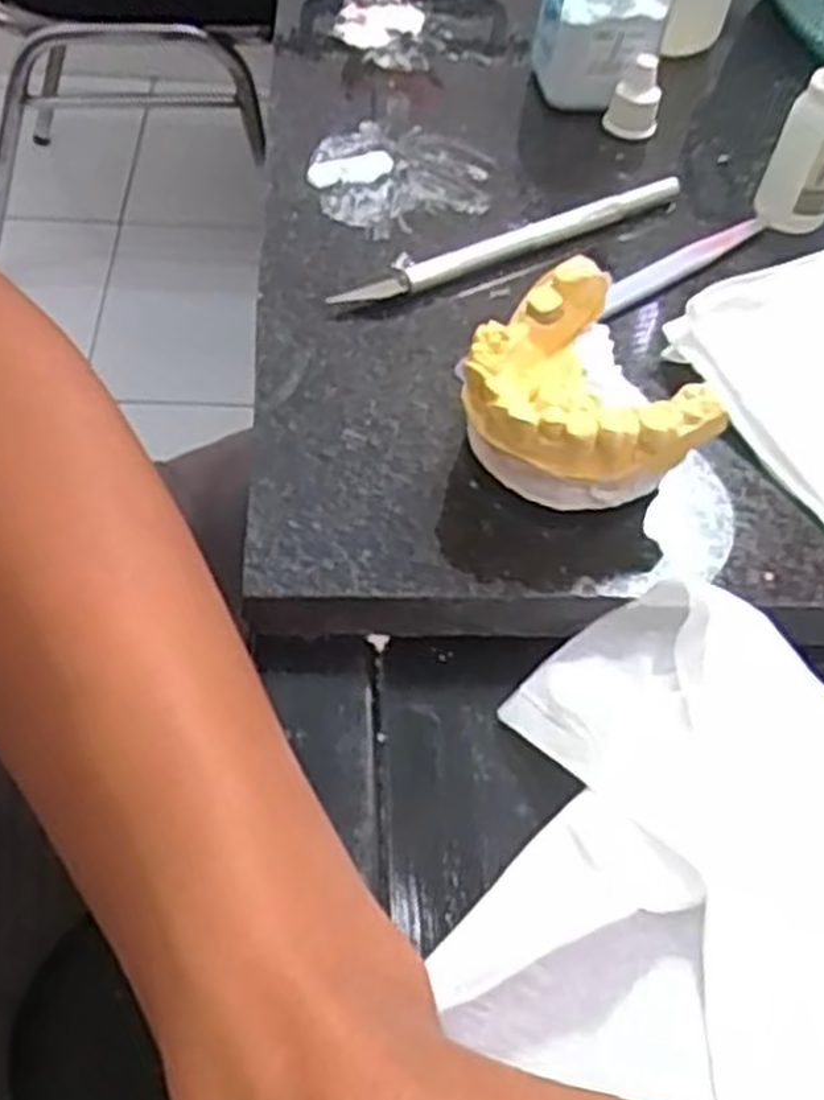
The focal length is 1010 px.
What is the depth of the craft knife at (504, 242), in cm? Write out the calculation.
Opposite edges: (332, 307), (680, 189)
Physical span parallel to the image plane ≈ 12.3 cm
Apparent span = √((680 - 332)² + (307 - 189)²) = 367 px
Distance = focal length × physical span / apparent span = 1010 × 12.3 / 367 = 33.9 cm
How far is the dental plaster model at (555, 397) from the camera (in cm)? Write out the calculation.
Opposite edges: (489, 321), (645, 496)
Physical span parallel to the image plane ≈ 6.2 cm
Apparent span = √((645 - 489)² + (496 - 321)²) = 234 px
Distance = focal length × physical span / apparent span = 1010 × 6.2 / 234 = 26.8 cm
